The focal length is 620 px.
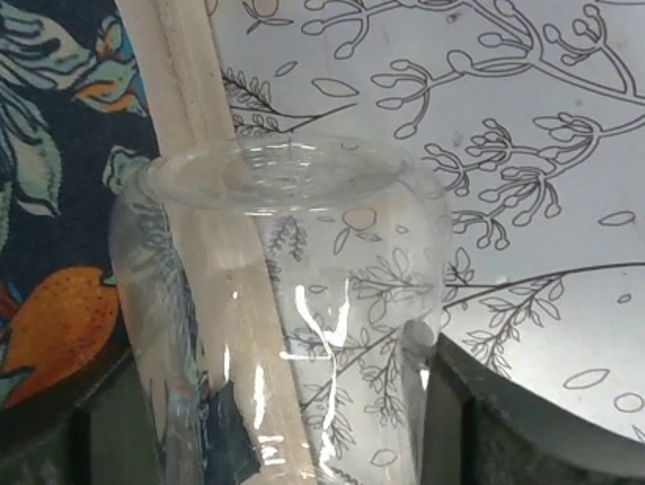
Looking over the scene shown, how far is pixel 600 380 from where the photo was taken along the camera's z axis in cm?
15.2

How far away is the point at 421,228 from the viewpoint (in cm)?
14.7

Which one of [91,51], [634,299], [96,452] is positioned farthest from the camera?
[634,299]

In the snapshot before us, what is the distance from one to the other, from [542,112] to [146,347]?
9.5 centimetres

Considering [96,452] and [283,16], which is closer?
[96,452]

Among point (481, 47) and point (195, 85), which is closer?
point (481, 47)

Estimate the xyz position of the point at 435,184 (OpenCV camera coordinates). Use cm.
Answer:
(2.6, -1.4, 14.7)

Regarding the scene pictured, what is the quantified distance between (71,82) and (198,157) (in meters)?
0.044

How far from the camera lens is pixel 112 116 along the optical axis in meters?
0.124

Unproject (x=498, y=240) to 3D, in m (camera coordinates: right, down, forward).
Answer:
(0.041, 0.000, 0.147)

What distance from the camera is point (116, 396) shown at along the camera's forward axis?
3.85 inches

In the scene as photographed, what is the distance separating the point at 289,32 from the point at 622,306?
0.326 feet

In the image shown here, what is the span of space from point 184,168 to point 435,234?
6.2cm

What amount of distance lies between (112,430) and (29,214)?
39mm

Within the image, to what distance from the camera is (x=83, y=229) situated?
114 millimetres

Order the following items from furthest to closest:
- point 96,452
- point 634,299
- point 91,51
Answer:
point 634,299
point 91,51
point 96,452

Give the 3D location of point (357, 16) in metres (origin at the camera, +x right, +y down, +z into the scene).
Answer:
(0.008, -0.050, 0.138)

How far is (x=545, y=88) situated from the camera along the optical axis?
130 millimetres

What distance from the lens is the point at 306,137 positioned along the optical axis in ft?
0.508

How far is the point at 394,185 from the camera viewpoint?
0.142 meters

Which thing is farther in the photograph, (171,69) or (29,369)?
(171,69)

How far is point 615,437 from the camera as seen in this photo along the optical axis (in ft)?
0.265

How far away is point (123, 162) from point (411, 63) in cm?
6.6
